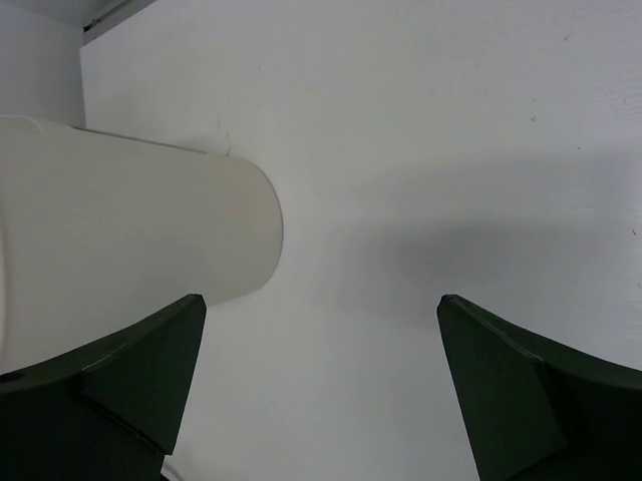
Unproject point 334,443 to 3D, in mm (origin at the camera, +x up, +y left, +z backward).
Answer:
(-199, -6, -395)

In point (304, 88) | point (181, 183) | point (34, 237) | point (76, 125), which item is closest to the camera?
point (34, 237)

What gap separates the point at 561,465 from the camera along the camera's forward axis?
7.4cm

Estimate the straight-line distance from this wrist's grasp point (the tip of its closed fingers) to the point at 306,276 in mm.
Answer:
250

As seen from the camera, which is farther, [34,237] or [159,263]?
[159,263]

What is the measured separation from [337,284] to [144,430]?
282 millimetres

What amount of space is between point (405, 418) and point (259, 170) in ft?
0.91

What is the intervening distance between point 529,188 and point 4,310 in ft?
1.09

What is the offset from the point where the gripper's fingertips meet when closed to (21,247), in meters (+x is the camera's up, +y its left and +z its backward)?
(0.021, 0.166, -0.066)

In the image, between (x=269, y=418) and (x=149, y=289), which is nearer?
(x=149, y=289)

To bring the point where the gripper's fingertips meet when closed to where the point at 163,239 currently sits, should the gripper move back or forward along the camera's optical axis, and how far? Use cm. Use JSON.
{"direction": "forward", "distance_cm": 14.4}

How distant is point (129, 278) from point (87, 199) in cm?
6.0

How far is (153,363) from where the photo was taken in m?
0.10

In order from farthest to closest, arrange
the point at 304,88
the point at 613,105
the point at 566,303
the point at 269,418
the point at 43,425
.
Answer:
the point at 269,418 > the point at 304,88 > the point at 566,303 > the point at 613,105 > the point at 43,425

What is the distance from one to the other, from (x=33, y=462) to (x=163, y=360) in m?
0.05

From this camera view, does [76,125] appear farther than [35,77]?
Yes

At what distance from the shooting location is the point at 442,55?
0.30 metres

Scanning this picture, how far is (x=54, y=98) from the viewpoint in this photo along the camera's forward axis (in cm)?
70.9

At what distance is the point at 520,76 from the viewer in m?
0.27

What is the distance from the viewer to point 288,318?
0.42 metres

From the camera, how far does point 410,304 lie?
0.33 m

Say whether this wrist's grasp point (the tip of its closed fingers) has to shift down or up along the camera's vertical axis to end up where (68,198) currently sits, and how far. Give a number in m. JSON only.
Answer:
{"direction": "up", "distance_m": 0.050}

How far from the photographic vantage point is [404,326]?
33.8 cm

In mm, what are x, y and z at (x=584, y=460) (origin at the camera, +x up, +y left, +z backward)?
(-37, -44, -67)

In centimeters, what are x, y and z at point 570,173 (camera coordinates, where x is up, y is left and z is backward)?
(4.7, -16.0, -25.8)

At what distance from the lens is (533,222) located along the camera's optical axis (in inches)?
10.78

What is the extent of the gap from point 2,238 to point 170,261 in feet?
0.35
